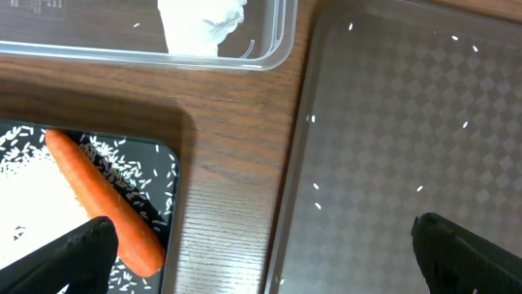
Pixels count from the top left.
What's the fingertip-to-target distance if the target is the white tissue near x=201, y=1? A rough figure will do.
0.20 m
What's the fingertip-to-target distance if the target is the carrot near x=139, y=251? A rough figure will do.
0.19 m
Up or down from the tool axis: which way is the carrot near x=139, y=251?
down
